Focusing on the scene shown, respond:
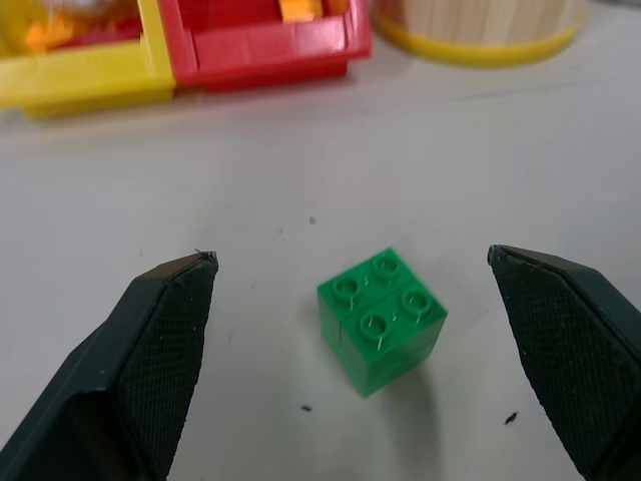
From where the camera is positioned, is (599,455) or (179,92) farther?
(179,92)

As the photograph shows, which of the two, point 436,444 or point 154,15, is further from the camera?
point 154,15

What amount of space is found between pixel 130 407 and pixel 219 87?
0.248 m

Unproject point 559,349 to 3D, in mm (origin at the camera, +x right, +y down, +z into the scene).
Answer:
(45, 20, 74)

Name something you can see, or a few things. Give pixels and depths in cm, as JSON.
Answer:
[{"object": "green cube", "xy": [382, 318], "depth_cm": 12.0}]

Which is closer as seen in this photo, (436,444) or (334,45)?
(436,444)

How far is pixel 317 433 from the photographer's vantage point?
127 millimetres

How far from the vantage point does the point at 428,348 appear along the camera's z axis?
13.4 cm

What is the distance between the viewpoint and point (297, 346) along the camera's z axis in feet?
0.482

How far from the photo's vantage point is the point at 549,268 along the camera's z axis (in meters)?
0.079

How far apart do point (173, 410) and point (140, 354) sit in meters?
0.017

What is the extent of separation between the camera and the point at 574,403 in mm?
70

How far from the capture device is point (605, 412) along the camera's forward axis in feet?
0.206

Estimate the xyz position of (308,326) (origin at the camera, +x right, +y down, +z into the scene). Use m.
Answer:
(-0.004, 0.032, 0.152)

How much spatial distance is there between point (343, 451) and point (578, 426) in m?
0.075

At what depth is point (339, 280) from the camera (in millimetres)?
130

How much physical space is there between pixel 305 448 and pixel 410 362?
0.044m

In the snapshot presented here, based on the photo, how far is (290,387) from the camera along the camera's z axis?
137 mm
